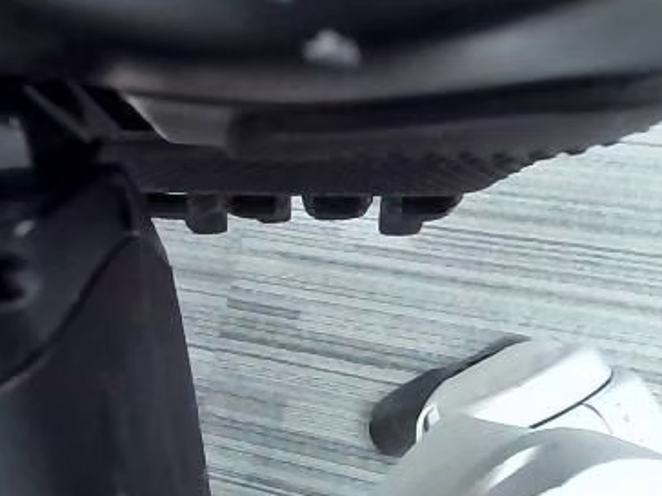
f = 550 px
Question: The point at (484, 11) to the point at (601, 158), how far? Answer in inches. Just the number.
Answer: 25.4

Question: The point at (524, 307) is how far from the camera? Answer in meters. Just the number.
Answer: 0.597

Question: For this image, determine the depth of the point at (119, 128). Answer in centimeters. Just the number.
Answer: 6.1

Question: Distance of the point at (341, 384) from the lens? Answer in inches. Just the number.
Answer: 23.4

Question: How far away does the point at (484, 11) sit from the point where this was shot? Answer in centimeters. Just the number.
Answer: 4.9

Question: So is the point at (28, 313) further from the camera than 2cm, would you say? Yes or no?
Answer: Yes.

